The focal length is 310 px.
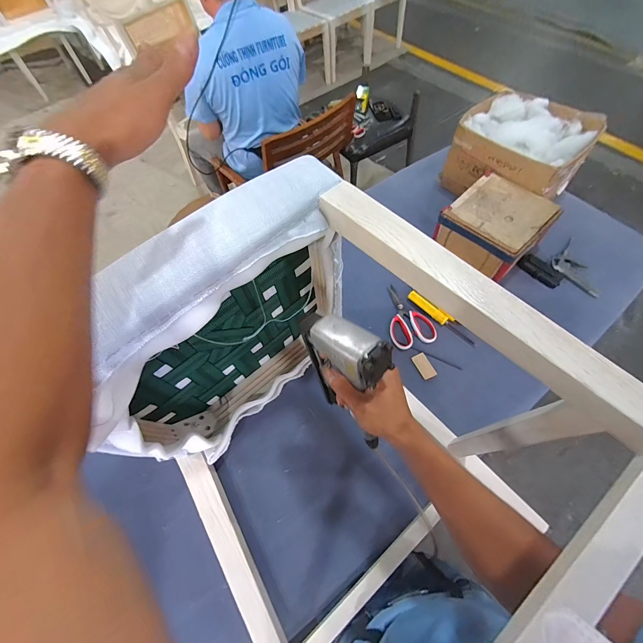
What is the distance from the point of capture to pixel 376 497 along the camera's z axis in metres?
0.62

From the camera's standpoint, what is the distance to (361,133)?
64.84 inches

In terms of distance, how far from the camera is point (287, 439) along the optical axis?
678 millimetres

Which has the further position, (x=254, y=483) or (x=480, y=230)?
(x=480, y=230)

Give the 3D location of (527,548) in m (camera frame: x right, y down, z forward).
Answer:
(0.207, 0.228, 0.311)

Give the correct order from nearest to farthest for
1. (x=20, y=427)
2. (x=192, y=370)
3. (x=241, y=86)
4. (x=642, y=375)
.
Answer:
(x=20, y=427) < (x=192, y=370) < (x=241, y=86) < (x=642, y=375)

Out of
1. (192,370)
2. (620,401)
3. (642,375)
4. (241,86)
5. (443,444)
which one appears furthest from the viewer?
(642,375)

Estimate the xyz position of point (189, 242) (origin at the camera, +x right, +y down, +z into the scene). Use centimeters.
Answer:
(-14.4, -8.7, 33.7)

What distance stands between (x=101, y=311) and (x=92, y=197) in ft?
0.42

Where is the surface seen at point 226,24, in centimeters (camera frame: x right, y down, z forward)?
(-32.3, -101.3, 105.4)

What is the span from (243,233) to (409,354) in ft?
1.76

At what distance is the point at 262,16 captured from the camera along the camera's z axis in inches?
43.17

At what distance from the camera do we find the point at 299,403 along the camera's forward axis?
2.281 ft

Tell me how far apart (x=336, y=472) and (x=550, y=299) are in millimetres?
719

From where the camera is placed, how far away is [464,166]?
0.90 meters

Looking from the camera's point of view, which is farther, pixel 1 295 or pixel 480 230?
pixel 480 230

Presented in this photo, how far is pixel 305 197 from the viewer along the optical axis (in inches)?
14.34

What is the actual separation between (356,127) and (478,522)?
180.8 cm

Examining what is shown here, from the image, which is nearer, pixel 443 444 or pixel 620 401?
pixel 620 401

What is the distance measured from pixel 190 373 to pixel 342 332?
0.34 metres

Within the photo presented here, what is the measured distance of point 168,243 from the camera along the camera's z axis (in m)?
0.34

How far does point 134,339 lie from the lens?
12.77 inches

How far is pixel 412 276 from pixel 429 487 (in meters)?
0.24
